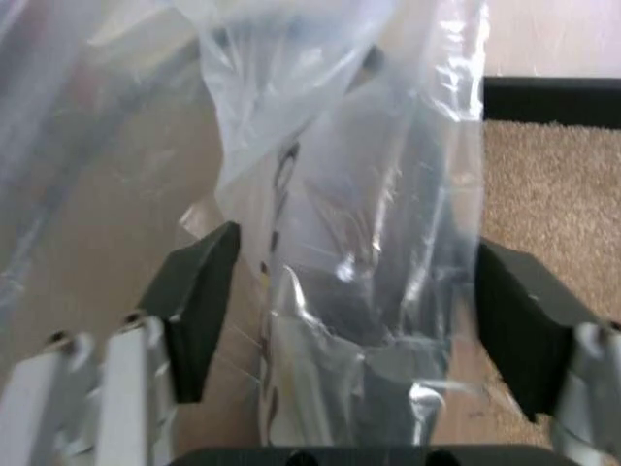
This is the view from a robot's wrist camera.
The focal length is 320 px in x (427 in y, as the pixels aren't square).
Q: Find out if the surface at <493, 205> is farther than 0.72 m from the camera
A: nope
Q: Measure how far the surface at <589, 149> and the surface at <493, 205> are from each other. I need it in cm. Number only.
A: 11.1
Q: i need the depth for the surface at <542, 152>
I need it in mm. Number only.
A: 374
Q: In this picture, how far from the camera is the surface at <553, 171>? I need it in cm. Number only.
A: 36.3
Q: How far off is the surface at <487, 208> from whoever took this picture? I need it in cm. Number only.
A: 37.7
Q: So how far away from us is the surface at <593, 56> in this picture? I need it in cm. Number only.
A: 32.1
